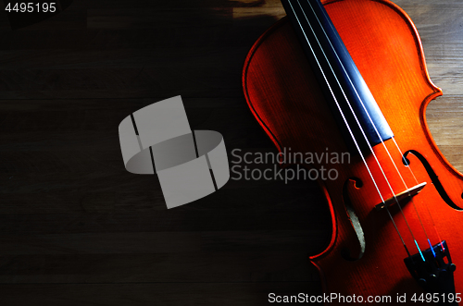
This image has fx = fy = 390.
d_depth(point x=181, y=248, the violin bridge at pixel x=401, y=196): 8cm
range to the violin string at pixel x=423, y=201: 33cm
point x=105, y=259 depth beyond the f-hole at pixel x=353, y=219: 7cm
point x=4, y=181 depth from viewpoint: 42cm
